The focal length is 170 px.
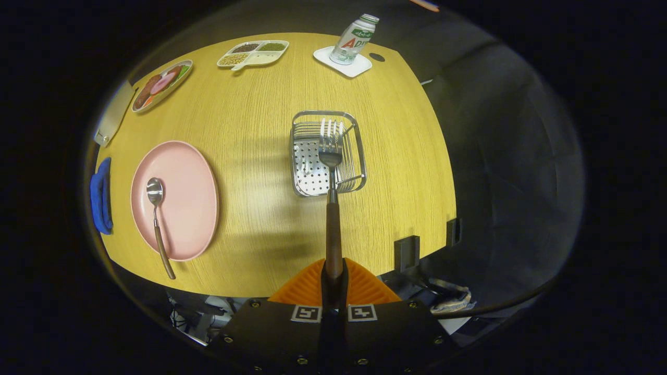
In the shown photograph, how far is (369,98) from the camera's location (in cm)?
33.4

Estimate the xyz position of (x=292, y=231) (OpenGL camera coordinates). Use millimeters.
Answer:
(-71, -66, -255)

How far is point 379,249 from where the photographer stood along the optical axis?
304 millimetres

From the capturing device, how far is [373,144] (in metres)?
0.322

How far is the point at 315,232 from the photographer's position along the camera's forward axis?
10.52 inches

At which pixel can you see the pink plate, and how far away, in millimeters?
(193, 193), 198 millimeters

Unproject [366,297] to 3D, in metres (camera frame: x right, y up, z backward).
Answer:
(0.017, -0.069, -0.082)

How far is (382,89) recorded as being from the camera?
0.354 metres

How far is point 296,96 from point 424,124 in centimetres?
34.1

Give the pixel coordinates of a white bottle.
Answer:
(356, 39)

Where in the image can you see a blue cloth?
(101, 195)

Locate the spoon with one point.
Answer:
(156, 219)

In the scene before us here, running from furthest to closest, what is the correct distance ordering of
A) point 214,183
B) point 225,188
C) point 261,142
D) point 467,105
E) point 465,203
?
point 465,203 → point 467,105 → point 261,142 → point 225,188 → point 214,183

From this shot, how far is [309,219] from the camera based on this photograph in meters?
0.266

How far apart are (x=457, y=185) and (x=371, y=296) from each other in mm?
781

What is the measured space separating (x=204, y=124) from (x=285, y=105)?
16.1 centimetres

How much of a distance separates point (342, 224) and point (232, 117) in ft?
0.968

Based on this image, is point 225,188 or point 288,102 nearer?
point 225,188

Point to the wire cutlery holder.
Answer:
(301,156)

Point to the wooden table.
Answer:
(260, 114)

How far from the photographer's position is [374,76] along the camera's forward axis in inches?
13.94

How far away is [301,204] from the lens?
0.867 ft

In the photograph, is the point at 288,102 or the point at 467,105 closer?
the point at 288,102
